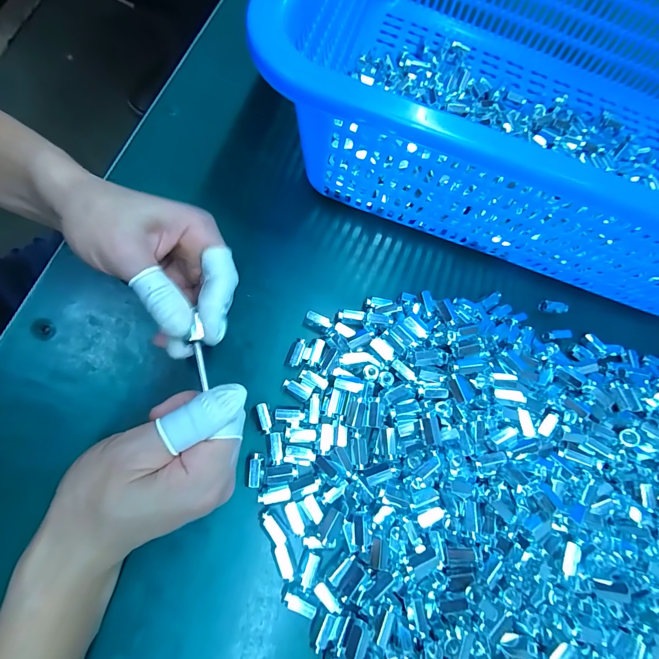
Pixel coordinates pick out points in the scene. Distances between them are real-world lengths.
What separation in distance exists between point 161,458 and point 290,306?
14.4cm

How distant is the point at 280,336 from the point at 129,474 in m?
0.137

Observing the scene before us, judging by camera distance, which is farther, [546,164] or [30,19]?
[30,19]

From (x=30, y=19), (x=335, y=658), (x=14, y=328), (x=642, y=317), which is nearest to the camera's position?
(x=335, y=658)

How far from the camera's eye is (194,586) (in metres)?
0.215

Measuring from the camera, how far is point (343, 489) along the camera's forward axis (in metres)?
0.235

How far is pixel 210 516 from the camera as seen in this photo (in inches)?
8.87

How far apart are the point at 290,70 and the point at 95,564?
0.263 m

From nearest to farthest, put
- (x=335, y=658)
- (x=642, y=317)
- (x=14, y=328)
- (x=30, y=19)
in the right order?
1. (x=335, y=658)
2. (x=14, y=328)
3. (x=642, y=317)
4. (x=30, y=19)

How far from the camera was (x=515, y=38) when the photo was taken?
0.389 metres

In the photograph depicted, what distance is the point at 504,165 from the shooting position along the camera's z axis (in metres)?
0.182

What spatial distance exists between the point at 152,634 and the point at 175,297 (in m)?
0.201

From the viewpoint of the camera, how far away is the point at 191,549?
219 millimetres

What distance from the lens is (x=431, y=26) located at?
391 millimetres

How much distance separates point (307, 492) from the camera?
0.758 feet

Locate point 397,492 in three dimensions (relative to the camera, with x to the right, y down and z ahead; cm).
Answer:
(4.6, 11.0, 23.3)

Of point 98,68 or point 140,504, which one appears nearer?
point 140,504

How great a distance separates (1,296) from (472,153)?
45.9 cm

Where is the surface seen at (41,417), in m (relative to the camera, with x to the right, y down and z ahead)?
(-0.204, 0.062, 0.243)

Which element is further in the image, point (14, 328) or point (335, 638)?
point (14, 328)

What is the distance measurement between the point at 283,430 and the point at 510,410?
0.163 metres

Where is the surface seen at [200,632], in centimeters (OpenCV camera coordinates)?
(-7.8, 18.3, 20.8)

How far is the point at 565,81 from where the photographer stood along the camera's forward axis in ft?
1.338
